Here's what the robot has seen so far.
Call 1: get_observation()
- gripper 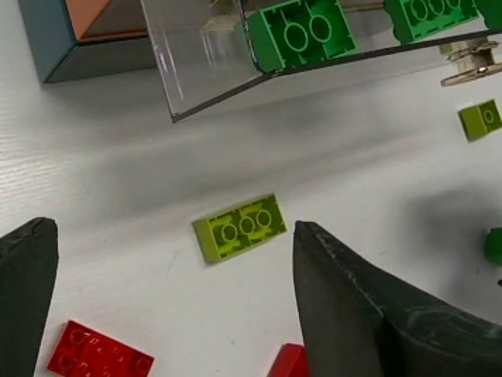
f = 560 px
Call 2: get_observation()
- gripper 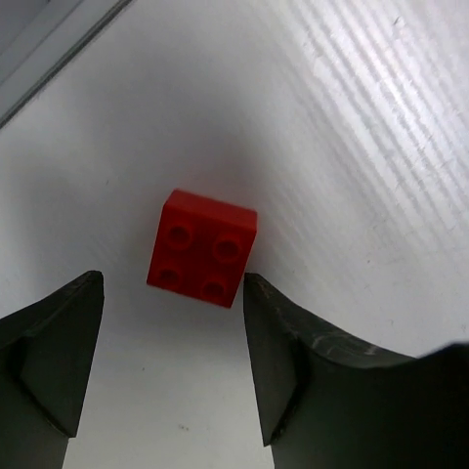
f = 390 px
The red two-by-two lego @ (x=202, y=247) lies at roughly 12.7 centimeters from the camera.
